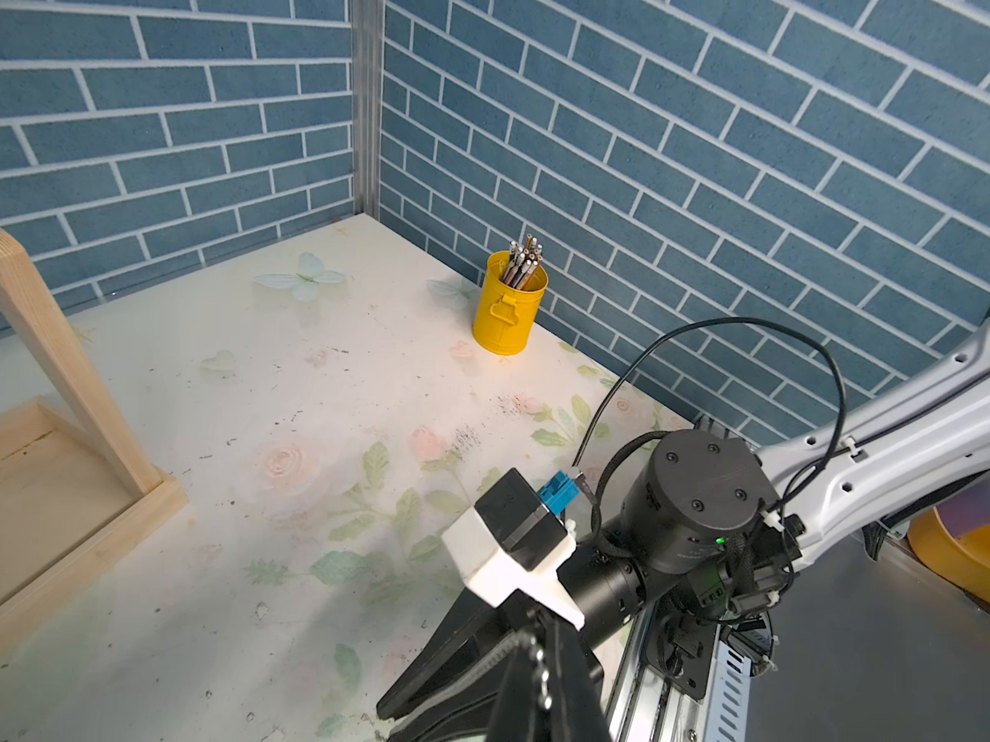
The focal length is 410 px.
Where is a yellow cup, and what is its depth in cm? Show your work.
Pixel: (505, 315)
Edge pixels: (481, 295), (535, 314)
Size in the image = sqrt((535 - 481)^2 + (314 - 295)^2) = 57 px
Actual size ≈ 8.3 cm
Distance from the camera = focal length * actual size / size in the image = 410 * 8.3 / 57 = 59.7 cm
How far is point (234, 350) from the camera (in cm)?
50.5
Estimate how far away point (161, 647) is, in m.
0.322
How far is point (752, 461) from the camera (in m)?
0.230
